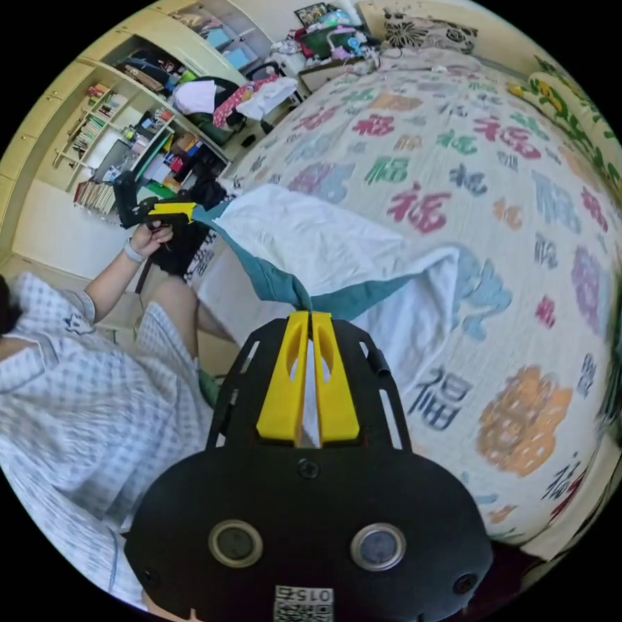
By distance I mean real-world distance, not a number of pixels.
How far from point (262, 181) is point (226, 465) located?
666 mm

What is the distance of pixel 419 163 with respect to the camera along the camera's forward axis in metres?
0.309

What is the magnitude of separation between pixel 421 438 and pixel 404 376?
10.0 centimetres

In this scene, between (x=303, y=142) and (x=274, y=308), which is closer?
(x=274, y=308)

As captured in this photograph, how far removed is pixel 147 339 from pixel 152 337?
0.049 feet

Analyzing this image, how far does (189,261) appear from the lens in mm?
535

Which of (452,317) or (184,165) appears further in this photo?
(184,165)

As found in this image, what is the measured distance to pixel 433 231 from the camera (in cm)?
27.5

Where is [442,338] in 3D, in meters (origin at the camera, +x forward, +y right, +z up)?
(0.240, 0.187, -0.038)

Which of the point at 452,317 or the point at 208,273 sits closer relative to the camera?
the point at 452,317

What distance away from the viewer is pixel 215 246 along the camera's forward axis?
0.542 m

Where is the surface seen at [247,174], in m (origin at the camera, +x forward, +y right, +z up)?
(0.589, -0.229, 0.491)

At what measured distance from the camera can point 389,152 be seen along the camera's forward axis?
13.70 inches

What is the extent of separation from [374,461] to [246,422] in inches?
1.71

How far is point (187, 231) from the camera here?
49.0 cm

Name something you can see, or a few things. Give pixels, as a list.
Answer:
- shirt (311, 235)

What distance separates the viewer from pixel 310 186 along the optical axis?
0.425m

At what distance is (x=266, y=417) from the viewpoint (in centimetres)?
6.2
